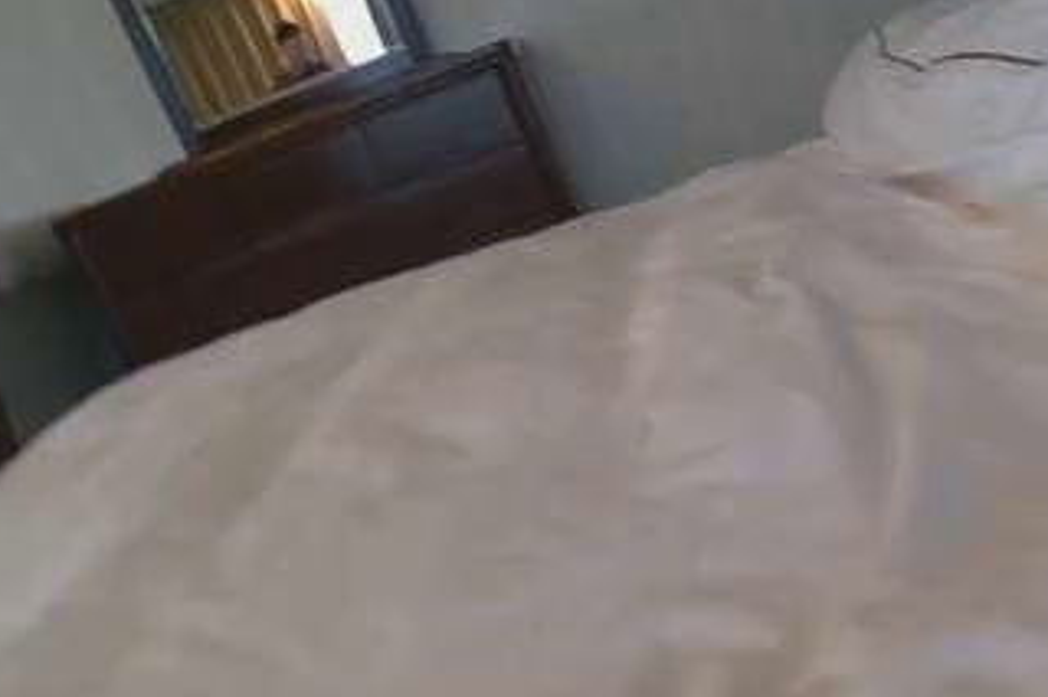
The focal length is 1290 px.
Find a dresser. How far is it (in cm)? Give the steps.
Position in the image: (374, 178)
Edge pixels: (86, 275), (539, 121)
Apparent size = sqrt((539 - 86)**2 + (275 - 121)**2) = 478 px
Physical size ~ 113.7 cm
Depth = focal length * physical size / apparent size = 1290 * 113.7 / 478 = 306.8 cm
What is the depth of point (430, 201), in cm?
305.4
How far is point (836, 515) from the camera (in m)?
0.516
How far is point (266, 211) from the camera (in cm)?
302.8
